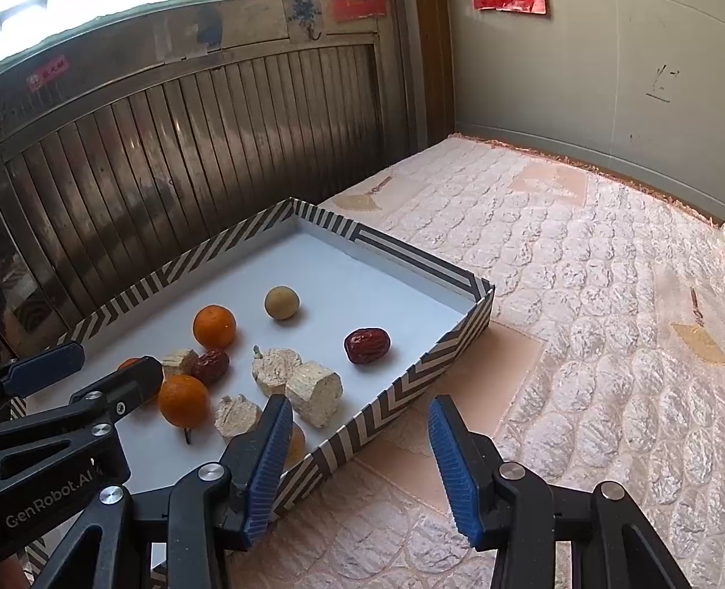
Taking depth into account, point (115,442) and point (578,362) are 25.2 centimetres apart.
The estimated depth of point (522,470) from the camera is 7.3 centimetres.
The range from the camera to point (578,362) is 20.1 centimetres.
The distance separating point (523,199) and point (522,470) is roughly 37.9 centimetres.
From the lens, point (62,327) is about 28.1 centimetres away.
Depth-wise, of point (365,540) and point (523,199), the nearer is point (365,540).
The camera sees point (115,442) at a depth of 7.9 centimetres.
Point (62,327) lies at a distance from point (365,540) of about 37.3 centimetres.
